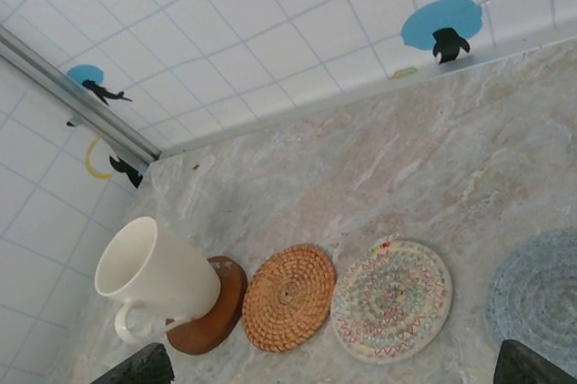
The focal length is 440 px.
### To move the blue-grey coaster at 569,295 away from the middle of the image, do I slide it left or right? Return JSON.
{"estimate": "right"}

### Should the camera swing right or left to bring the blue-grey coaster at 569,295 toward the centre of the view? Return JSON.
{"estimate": "right"}

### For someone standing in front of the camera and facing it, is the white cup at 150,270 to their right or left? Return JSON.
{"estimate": "right"}

